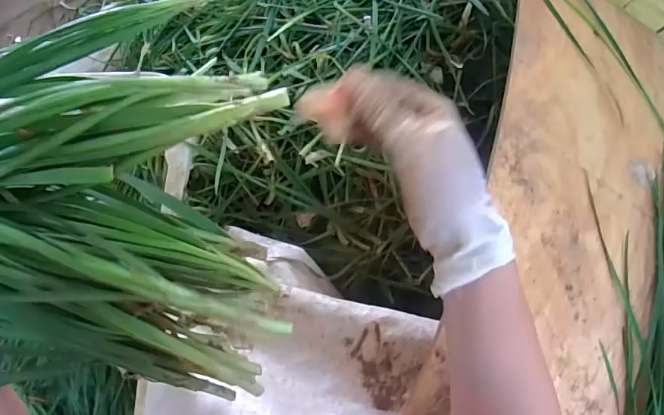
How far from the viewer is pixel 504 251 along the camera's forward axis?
0.25 meters

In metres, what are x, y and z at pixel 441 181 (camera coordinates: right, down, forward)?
(0.060, -0.015, 0.249)

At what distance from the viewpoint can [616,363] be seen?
0.38m

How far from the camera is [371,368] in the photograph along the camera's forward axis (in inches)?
15.60

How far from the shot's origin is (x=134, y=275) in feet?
0.59

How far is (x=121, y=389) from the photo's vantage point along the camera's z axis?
1.937 feet

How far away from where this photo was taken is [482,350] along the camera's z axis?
258 mm

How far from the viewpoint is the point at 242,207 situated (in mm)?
633

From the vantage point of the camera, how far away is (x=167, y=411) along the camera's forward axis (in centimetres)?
35.1

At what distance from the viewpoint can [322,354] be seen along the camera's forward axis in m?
0.40
